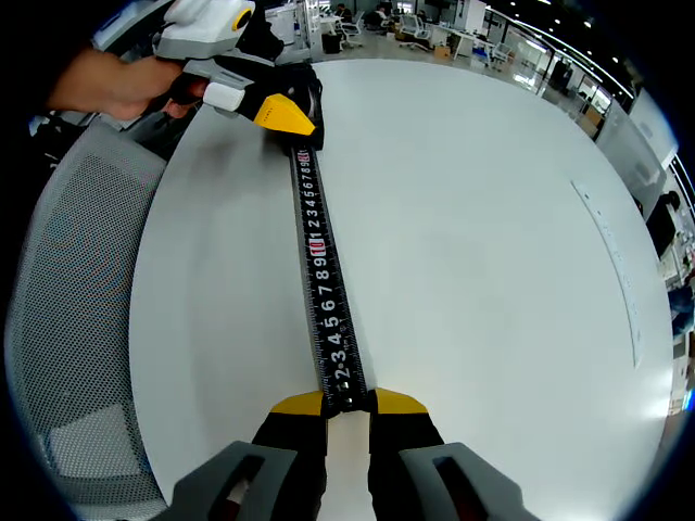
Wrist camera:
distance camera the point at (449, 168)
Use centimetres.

18 centimetres

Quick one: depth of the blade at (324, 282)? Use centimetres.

12 centimetres

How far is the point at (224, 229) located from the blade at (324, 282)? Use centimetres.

11 centimetres

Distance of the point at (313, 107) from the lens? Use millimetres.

168 millimetres

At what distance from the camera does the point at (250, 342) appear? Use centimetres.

14 centimetres

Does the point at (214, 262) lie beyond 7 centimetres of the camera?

yes

